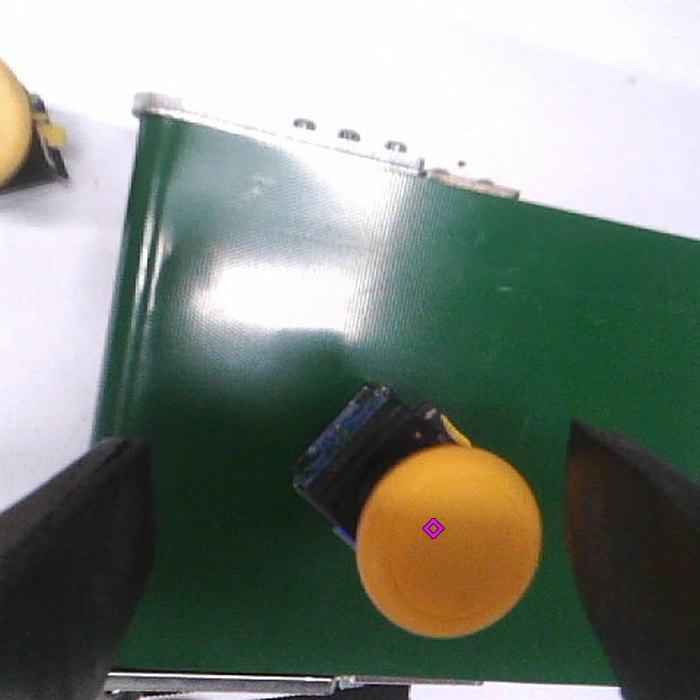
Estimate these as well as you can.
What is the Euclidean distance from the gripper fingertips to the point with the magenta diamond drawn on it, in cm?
Something like 2.3 cm.
